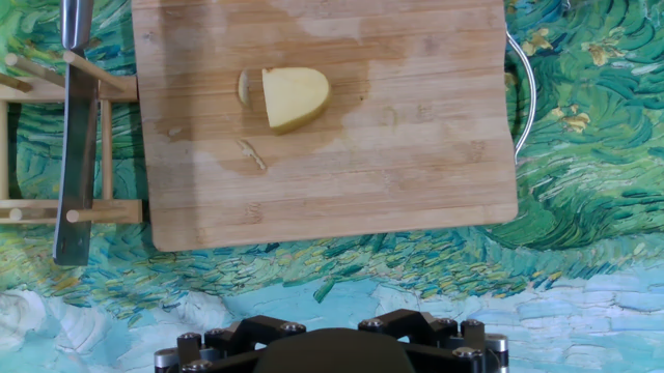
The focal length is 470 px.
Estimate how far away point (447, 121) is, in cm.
42.6
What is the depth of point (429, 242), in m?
0.444
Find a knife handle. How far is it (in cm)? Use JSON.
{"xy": [73, 15], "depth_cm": 34.4}
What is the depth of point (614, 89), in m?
0.445
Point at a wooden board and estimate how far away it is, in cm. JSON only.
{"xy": [397, 165], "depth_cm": 42.6}
